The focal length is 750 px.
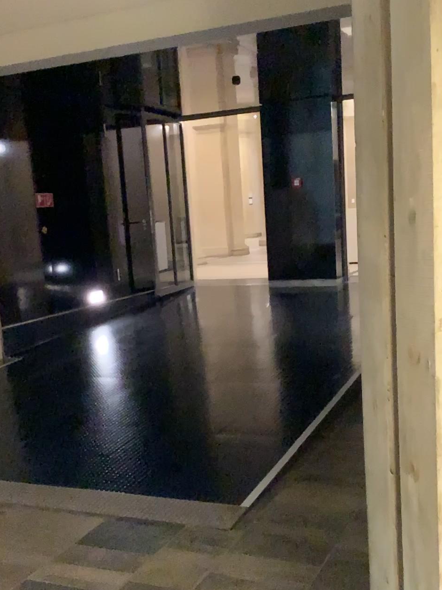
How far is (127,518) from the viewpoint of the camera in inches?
151

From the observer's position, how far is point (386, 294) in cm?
155

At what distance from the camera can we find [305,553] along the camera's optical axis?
10.9ft

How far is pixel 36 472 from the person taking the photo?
489 centimetres

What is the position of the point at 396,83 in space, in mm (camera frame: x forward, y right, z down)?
(1420, 328, -392)

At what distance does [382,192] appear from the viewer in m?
1.52

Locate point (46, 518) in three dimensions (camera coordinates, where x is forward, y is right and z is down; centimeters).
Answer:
(390, -93, 118)

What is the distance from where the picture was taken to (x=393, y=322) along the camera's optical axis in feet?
5.02

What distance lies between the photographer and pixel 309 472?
171 inches

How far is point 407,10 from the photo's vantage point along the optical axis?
138 cm

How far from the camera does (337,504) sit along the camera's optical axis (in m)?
3.87
